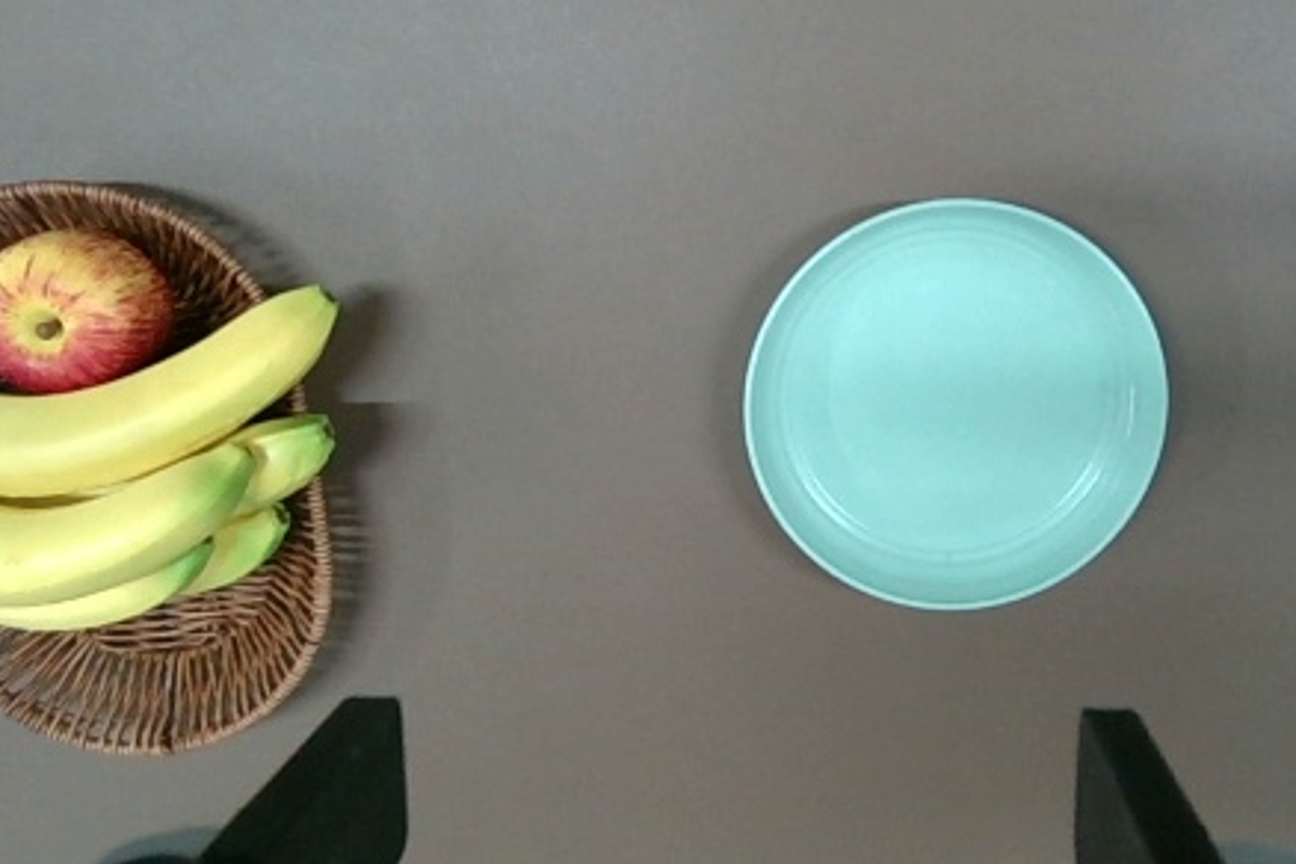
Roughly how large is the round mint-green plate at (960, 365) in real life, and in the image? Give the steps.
True size ≈ 19.9 cm
Edge pixels: (807, 553), (1104, 256)
Size in pixels = √((1104 − 807)² + (553 − 256)²) = 420 px
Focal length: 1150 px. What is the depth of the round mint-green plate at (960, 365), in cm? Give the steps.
Depth = focal length × true size ÷ size in pixels = 1150 × 19.9 ÷ 420 = 54.5 cm
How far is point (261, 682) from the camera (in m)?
0.559
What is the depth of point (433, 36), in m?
0.528
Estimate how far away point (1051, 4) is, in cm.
52.9
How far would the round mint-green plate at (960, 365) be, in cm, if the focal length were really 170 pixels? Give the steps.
Depth = focal length × true size ÷ size in pixels = 170 × 19.9 ÷ 420 = 8.1 cm
